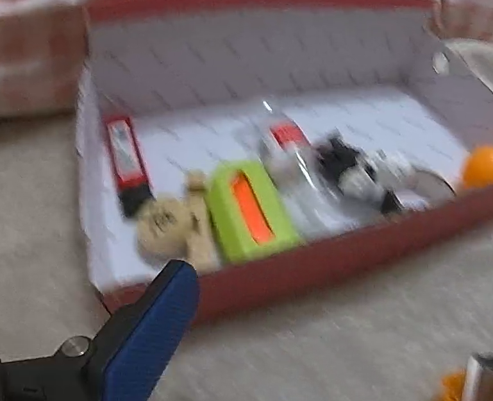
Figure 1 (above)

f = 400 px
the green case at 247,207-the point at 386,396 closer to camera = The point at 386,396.
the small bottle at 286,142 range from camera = 225 millimetres.
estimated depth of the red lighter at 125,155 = 239 millimetres.
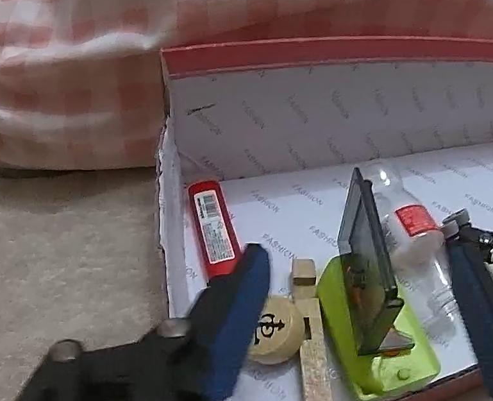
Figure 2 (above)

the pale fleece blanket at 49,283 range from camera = 204 millimetres.
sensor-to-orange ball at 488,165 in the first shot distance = 218 millimetres.
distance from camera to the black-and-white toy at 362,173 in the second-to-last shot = 217 millimetres.
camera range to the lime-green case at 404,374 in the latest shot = 140 millimetres.
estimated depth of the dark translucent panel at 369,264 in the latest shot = 135 millimetres.
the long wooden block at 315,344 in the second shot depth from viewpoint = 161 millimetres.
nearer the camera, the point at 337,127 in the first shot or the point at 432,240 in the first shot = The point at 432,240 in the first shot.
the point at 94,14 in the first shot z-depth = 212 millimetres.
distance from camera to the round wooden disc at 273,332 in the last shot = 160 millimetres.
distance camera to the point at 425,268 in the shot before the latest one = 205 millimetres.
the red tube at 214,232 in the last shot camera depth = 209 millimetres.
